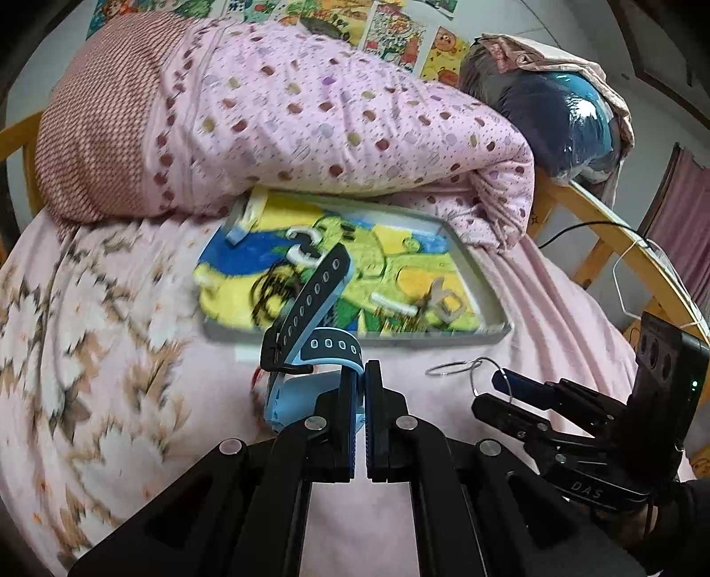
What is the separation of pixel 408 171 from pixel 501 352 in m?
0.28

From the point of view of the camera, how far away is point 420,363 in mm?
274

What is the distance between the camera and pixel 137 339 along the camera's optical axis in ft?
0.61

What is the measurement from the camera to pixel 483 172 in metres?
0.43

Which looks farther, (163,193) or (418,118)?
(418,118)

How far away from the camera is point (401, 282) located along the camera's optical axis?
360 millimetres

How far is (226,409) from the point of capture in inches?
7.31

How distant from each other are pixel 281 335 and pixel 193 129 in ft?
0.94

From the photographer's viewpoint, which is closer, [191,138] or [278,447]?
[278,447]

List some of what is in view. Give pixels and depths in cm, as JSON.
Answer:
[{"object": "dark perforated strap", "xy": [311, 302], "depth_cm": 9.4}]

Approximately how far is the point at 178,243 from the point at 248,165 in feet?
0.44

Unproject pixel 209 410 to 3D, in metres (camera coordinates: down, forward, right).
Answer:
(0.088, 0.180, -0.116)

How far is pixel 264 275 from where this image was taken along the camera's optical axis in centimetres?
29.8

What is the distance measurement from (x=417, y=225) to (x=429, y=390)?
30.2cm

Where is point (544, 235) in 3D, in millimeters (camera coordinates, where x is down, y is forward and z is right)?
(-156, 541, 463)

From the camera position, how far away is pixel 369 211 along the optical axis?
1.405ft

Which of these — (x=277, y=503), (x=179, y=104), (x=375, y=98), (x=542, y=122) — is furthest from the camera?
(x=542, y=122)

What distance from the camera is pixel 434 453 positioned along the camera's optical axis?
6.2 centimetres
